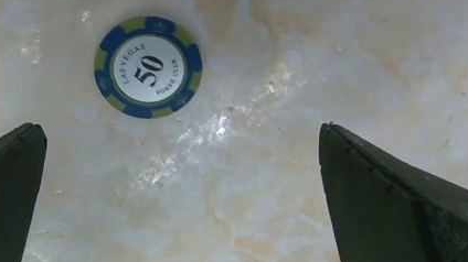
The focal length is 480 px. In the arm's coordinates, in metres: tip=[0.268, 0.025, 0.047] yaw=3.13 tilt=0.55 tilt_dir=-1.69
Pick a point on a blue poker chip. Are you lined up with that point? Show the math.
Blue poker chip: at (147, 57)
Going straight down, the gripper lands at: (174, 96)
Error right in the image ≈ -0.010 m
Error up in the image ≈ 0.016 m
Image right, in the arm's axes = (cos(yaw), sin(yaw)) = (cos(3.13), sin(3.13)) = (-1.000, 0.012)
Image up, in the arm's axes = (-sin(yaw), cos(yaw)) = (-0.012, -1.000)
Move = error right × image right + error up × image up = -0.010 × (-1.000, 0.012) + 0.016 × (-0.012, -1.000) = (0.010, -0.016) m
New position = tip + move = (0.268, 0.025) + (0.010, -0.016) = (0.278, 0.009) m
Length of the move = √(0.010² + (-0.016)²) = 0.019 m
Lined up (within 0.02 m)? 0.019 < 0.02, so yes
